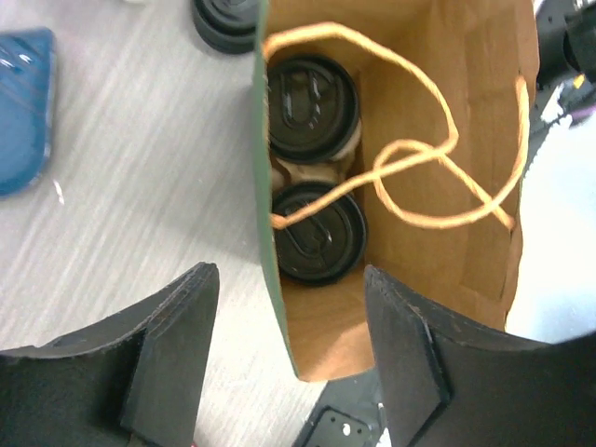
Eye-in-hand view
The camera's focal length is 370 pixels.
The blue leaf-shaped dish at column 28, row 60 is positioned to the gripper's left.
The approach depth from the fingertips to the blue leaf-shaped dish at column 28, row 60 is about 26.4 centimetres.
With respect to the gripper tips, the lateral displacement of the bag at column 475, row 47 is 10.2 centimetres to the right.
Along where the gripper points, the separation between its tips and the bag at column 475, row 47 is 12.2 centimetres.
